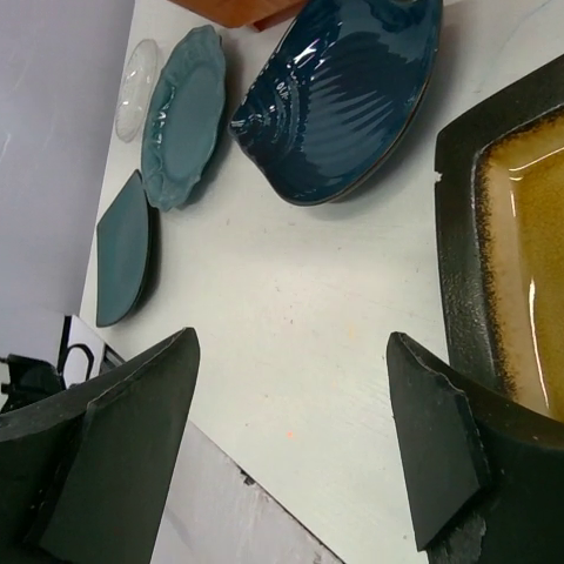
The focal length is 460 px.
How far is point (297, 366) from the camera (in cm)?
34.8
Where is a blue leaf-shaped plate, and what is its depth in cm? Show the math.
Position in the image: (187, 105)
Opposite edges: (164, 211), (203, 27)
Size in the image = sqrt((203 - 164)^2 + (211 - 27)^2) = 188 px
Real size: about 20.2 cm
Depth = focal length * real size / size in the image = 460 * 20.2 / 188 = 49.4 cm
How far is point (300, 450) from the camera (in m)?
0.335
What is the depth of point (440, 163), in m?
0.244
